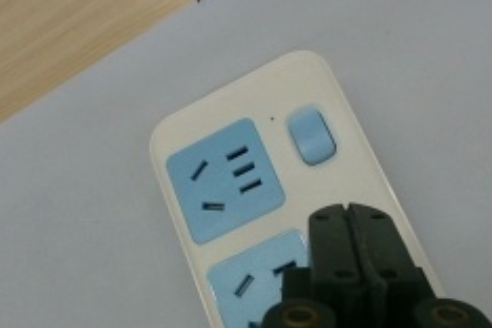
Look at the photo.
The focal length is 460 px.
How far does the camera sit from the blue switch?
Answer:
~15.1 cm.
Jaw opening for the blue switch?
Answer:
~1.1 cm.
